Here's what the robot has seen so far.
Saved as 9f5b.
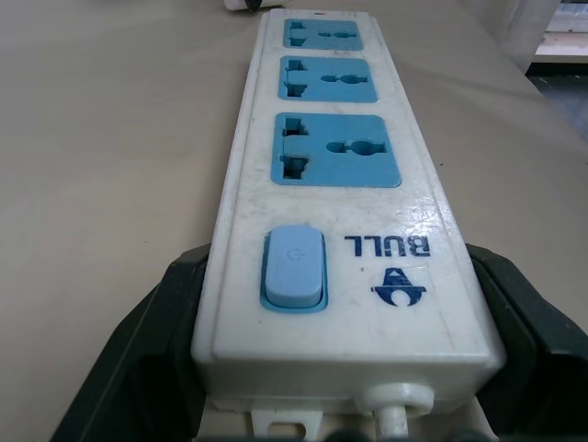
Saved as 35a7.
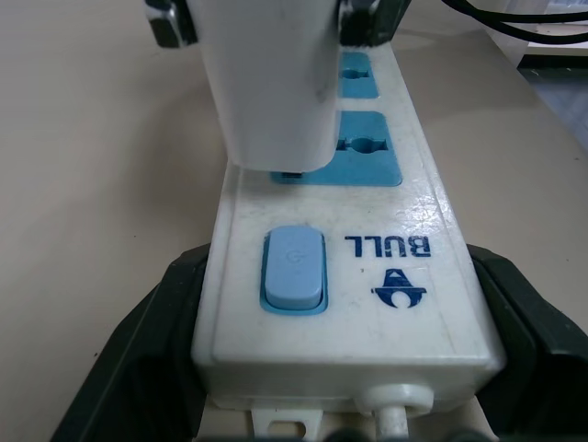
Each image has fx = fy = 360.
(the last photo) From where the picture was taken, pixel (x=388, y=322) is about 6.9 cm away.
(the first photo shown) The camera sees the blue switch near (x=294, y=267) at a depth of 7.1 cm.
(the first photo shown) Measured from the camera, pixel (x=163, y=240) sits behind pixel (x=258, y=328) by 5.2 cm.
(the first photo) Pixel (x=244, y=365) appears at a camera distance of 6.3 cm.
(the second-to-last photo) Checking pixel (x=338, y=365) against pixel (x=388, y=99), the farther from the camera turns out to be pixel (x=388, y=99).
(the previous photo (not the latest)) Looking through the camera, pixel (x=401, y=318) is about 6.8 cm away.
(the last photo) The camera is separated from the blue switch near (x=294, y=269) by 7.3 cm.
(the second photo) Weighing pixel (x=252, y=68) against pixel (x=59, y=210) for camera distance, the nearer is pixel (x=252, y=68).
